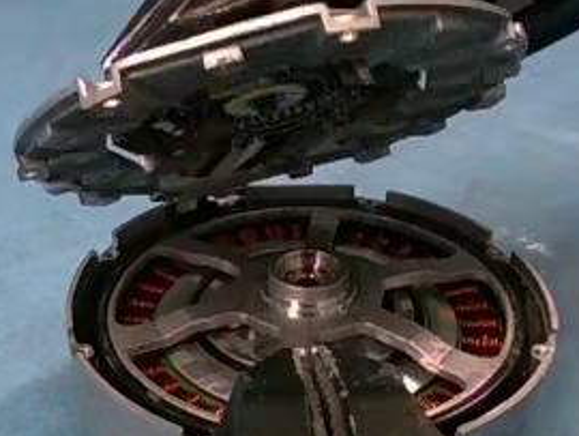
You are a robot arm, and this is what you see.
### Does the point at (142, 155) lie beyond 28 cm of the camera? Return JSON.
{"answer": false}

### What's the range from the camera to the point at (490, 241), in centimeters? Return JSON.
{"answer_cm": 17.9}

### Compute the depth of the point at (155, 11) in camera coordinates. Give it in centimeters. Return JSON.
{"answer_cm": 12.7}

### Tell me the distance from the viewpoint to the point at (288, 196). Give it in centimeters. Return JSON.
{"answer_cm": 19.3}

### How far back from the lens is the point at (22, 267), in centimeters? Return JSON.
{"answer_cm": 24.3}

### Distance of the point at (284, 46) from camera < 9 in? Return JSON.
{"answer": true}

